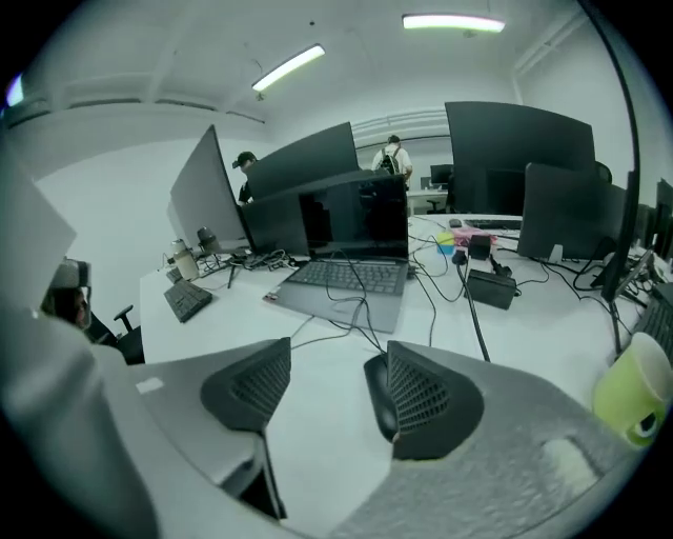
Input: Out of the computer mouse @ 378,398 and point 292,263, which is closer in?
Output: The computer mouse @ 378,398.
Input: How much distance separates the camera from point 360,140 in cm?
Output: 249.9 centimeters.
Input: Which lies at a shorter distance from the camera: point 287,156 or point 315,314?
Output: Point 315,314.
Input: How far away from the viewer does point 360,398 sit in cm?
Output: 15.1 centimeters.
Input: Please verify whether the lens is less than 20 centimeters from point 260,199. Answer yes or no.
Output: No.
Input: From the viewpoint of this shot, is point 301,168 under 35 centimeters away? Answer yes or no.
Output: No.
